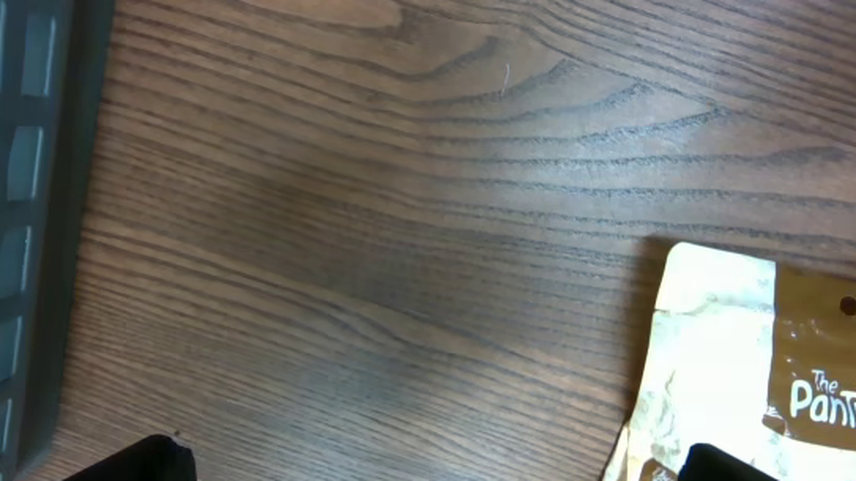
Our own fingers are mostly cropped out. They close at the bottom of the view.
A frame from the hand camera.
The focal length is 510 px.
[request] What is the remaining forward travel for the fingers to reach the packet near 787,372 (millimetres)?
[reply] 92
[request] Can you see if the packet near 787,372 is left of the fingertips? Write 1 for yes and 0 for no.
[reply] 0
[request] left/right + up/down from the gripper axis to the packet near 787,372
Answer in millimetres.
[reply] 139 to the right, 45 down
